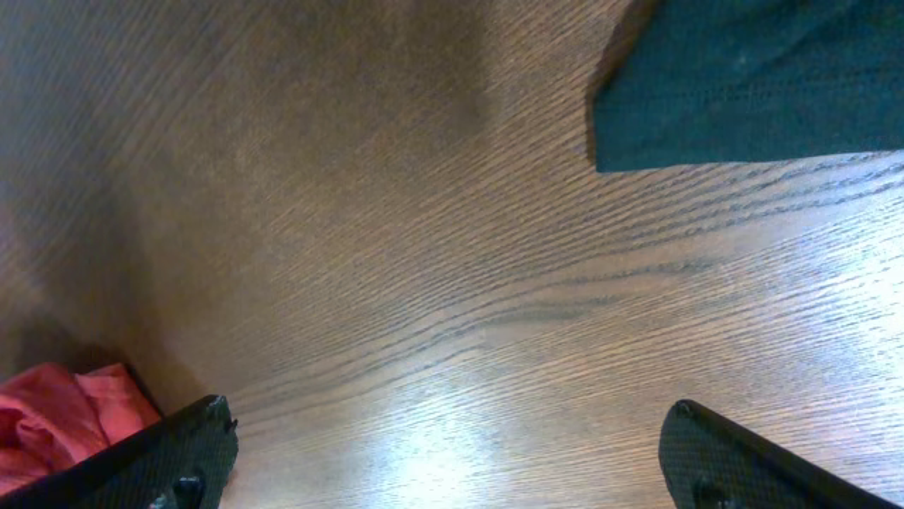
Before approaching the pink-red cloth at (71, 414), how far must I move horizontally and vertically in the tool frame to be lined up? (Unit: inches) The gripper should go 10.0 inches to the left and 6.1 inches down.
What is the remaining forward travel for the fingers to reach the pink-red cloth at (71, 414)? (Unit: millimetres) Around 159 millimetres to go.
